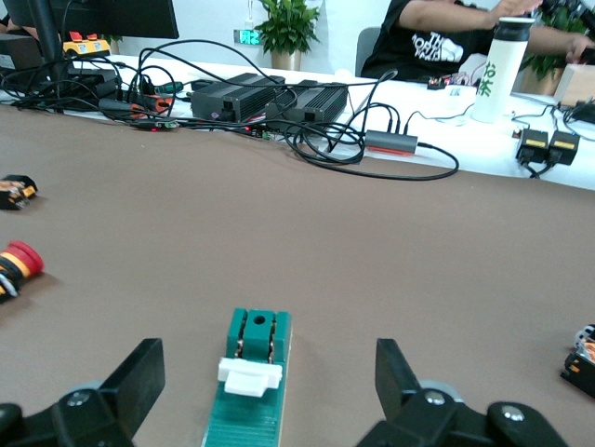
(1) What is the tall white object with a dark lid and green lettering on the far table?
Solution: A drink bottle
(2) Distance of the load switch at x=249, y=396 from the lens (m)? Number only.
Solution: 0.234
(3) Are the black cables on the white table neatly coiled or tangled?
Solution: Tangled
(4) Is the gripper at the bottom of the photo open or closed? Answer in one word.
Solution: Open
(5) Let me know the depth of the spot at pixel x=55, y=292. (Unit: m) Number only.
Solution: 0.347
(6) Estimate the distance that separates the spot at pixel x=462, y=109 and the load switch at x=249, y=396. (Unit: m) Number only.
Solution: 0.931
(7) Is distance camera to the spot at pixel x=141, y=394 smaller than 0.07 m?
Solution: no
